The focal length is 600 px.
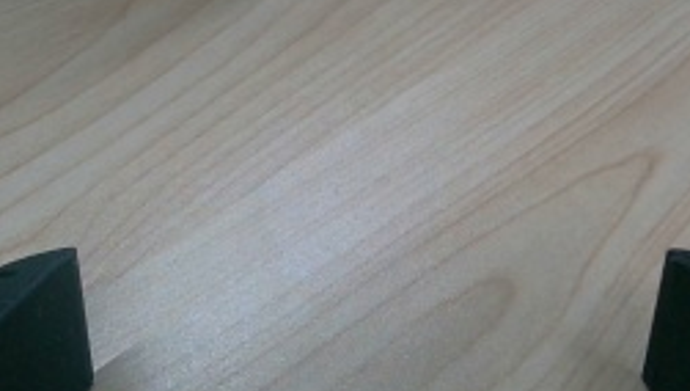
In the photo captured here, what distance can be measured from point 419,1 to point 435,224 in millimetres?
61

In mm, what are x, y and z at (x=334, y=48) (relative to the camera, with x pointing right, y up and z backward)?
(-2, 29, -119)

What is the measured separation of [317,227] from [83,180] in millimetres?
38

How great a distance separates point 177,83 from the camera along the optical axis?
4.33 inches

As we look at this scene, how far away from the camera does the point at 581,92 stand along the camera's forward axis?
113 millimetres

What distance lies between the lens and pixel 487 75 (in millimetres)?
115

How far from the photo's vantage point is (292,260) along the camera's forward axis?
0.086 m

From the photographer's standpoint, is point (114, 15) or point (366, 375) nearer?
point (366, 375)

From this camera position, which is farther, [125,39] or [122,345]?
[125,39]

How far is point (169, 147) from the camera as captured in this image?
0.099 m

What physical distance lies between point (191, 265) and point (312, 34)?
59 millimetres

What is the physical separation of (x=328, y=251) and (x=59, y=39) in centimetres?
7.4

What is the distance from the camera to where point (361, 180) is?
0.096 m

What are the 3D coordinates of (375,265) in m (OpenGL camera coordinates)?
(0.004, -0.010, -0.086)

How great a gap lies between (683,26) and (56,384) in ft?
0.437

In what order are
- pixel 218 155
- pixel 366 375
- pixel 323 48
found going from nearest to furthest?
1. pixel 366 375
2. pixel 218 155
3. pixel 323 48

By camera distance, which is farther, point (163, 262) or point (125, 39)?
point (125, 39)

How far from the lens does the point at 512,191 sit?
96 millimetres

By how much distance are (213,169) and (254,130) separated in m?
0.011

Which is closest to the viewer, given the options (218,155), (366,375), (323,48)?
(366,375)

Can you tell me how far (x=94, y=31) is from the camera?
120mm

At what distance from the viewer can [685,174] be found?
0.331ft

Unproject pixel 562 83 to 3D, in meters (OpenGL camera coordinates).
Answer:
(0.040, 0.021, -0.115)
